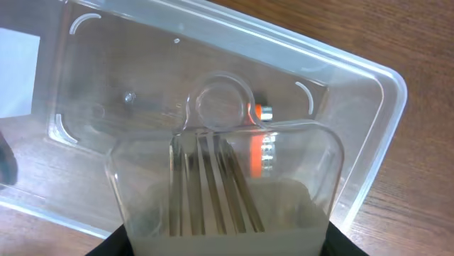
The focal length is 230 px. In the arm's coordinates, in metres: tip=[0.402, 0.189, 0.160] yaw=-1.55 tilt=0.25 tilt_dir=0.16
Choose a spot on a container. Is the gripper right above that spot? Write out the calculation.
Container: pixel (128, 52)
Going straight down, the gripper lands at: (230, 131)
Error right in the image ~ -0.110 m
Error up in the image ~ 0.085 m
Image right, in the arm's axes = (cos(yaw), sin(yaw)) = (cos(-1.55), sin(-1.55)) = (0.021, -1.000)
Image up, in the arm's axes = (-sin(yaw), cos(yaw)) = (1.000, 0.021)
Move = error right * image right + error up * image up = -0.110 * (0.021, -1.000) + 0.085 * (1.000, 0.021) = (0.083, 0.112) m
Goal = tip + move = (0.402, 0.189) + (0.083, 0.112) = (0.485, 0.301) m
Distance to move = sqrt(0.083**2 + 0.112**2) = 0.139 m
Lined up (within 0.02 m)? 0.139 >= 0.02, so no
